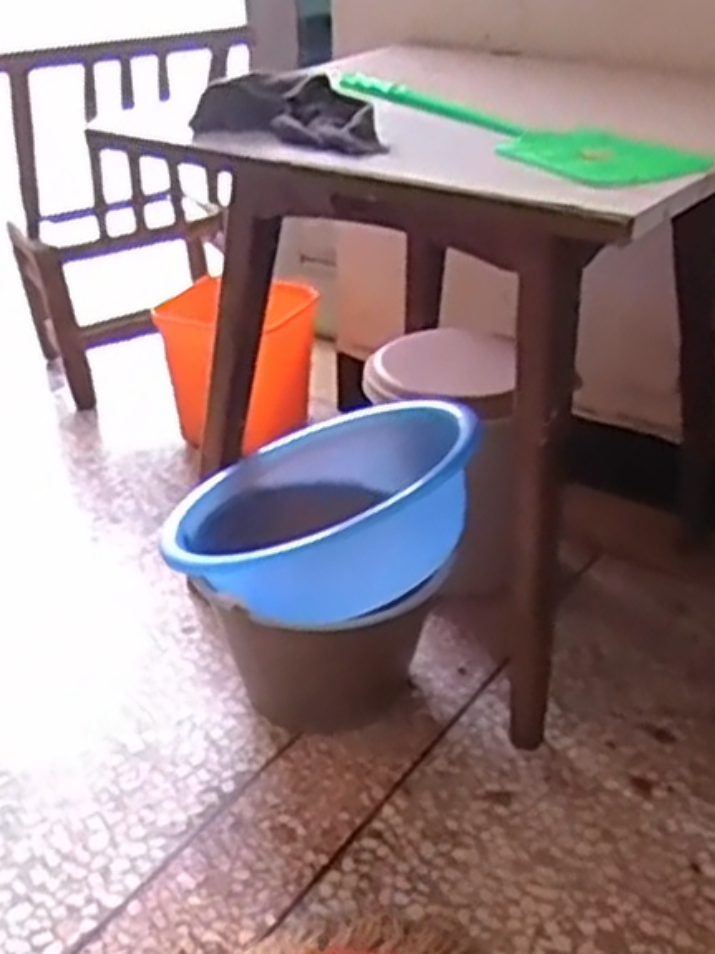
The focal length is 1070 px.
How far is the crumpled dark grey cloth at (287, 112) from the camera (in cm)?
102.7
